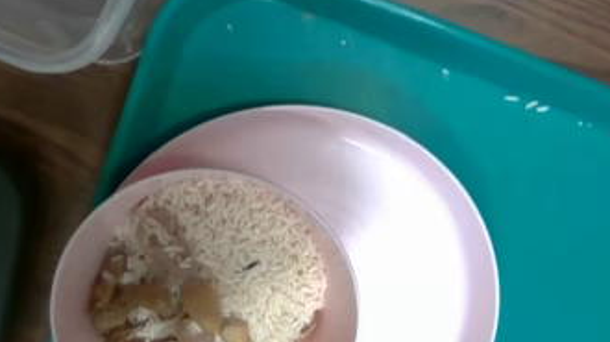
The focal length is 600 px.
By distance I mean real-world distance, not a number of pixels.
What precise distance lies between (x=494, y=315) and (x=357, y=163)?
93 mm

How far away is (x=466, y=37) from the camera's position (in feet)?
0.845

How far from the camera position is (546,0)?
0.894 ft

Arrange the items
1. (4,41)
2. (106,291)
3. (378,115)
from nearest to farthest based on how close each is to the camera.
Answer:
(4,41)
(106,291)
(378,115)

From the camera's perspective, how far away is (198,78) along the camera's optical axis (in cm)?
26.0

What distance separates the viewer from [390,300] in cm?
28.6

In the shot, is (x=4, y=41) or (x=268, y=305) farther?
(x=268, y=305)

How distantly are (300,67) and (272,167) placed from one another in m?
0.045

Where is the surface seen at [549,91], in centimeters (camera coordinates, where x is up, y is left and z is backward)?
(3.6, -10.9, -27.4)

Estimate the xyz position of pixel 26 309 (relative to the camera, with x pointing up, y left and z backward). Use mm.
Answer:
(-66, 132, -276)

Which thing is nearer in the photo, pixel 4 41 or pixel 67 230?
pixel 4 41

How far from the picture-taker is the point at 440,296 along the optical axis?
285mm

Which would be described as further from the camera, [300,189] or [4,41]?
[300,189]

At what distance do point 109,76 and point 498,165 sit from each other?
181 millimetres

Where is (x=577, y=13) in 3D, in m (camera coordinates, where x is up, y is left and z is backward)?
(0.070, -0.122, -0.275)

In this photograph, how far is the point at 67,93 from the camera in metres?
0.259

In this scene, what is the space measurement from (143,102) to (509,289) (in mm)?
194

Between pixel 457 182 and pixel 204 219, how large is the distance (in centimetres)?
11.0

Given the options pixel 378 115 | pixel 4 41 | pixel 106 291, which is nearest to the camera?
pixel 4 41

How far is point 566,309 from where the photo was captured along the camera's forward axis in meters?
0.302

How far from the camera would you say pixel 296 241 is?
0.261 metres

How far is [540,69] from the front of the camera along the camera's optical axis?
26.4cm

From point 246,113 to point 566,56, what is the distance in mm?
148
